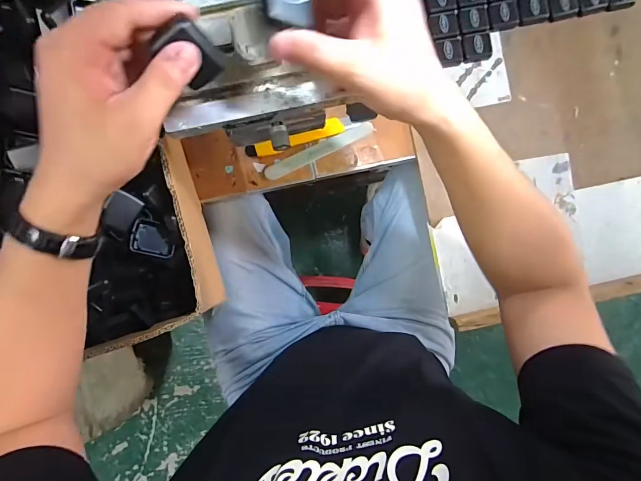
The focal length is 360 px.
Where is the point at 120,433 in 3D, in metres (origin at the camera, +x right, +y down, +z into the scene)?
(-0.660, 0.640, 1.180)

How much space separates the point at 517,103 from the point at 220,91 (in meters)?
0.455

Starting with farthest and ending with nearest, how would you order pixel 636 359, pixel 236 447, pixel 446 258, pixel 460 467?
pixel 636 359 → pixel 446 258 → pixel 236 447 → pixel 460 467

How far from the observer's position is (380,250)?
0.681m

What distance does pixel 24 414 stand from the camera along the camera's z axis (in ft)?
0.975

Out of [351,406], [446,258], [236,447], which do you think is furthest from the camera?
[446,258]

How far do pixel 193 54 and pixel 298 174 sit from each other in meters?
0.300

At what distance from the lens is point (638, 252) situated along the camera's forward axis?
0.552 meters

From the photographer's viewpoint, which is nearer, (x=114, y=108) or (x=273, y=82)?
(x=114, y=108)

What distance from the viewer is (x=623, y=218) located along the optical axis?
0.549 m

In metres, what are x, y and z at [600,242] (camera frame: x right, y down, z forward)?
(0.438, 0.004, 0.550)

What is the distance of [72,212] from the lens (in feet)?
0.863

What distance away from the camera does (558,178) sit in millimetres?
554

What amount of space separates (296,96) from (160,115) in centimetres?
12.2

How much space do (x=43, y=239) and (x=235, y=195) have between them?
1.032 feet

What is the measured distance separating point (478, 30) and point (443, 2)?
0.065m

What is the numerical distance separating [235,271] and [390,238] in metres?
0.285

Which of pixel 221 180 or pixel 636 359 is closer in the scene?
pixel 221 180

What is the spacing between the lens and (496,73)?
0.556m

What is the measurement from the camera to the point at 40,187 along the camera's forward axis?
0.260 meters

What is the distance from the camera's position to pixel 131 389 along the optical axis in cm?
103.5

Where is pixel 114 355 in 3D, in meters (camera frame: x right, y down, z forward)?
(-0.560, 0.318, 0.987)
